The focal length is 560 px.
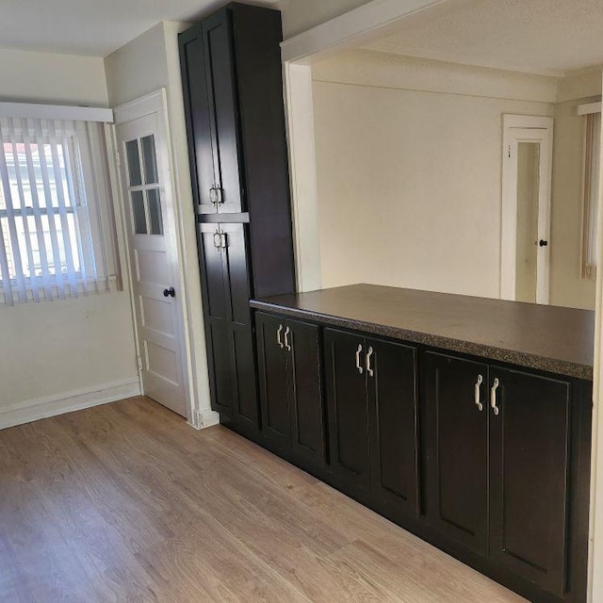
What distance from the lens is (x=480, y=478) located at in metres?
1.98

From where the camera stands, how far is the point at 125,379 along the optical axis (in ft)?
14.1

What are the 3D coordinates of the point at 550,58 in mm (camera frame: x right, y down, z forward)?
(2017, -1964, 4566)

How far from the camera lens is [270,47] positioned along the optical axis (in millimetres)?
3014

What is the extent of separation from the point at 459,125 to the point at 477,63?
0.48 meters

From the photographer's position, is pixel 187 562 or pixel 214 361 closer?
pixel 187 562

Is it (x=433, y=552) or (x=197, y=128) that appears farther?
(x=197, y=128)

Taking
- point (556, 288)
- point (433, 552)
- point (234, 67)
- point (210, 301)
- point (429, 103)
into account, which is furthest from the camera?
point (556, 288)

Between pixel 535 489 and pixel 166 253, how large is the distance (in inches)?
103

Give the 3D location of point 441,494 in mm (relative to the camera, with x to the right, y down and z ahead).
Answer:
(532, 733, 2146)

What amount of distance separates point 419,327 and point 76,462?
2.21 m

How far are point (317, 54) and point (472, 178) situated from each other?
232cm

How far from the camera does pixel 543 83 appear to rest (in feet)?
16.8

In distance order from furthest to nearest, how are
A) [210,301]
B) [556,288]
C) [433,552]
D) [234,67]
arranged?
[556,288], [210,301], [234,67], [433,552]

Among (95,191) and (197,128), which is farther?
(95,191)

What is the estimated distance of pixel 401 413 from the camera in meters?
2.26

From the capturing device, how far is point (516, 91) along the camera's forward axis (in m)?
4.92

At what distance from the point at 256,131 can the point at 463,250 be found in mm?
2379

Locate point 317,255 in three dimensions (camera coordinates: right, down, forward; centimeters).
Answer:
(10, -27, 331)

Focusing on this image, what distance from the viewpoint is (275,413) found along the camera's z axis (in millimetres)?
3062

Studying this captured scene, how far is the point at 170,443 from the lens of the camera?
11.2 ft

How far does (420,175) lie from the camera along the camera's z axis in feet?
14.3

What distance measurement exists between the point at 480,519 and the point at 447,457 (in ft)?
0.77
